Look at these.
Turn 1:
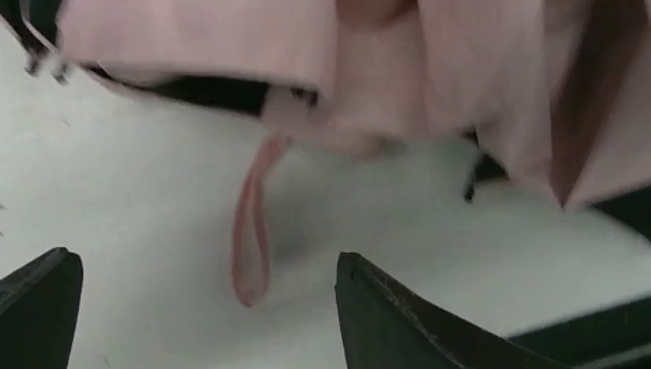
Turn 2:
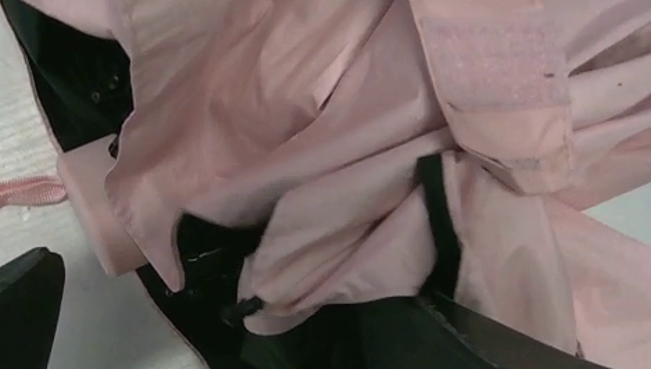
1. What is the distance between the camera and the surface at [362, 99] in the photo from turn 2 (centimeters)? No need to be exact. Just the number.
13
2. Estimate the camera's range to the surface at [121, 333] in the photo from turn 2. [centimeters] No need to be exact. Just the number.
21
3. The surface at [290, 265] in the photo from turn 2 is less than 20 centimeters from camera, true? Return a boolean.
true
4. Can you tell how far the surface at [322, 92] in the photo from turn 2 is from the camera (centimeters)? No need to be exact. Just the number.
13
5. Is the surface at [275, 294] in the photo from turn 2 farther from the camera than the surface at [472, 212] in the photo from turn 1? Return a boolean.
false
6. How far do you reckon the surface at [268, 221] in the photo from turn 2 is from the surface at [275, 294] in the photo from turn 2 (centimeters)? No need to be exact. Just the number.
2
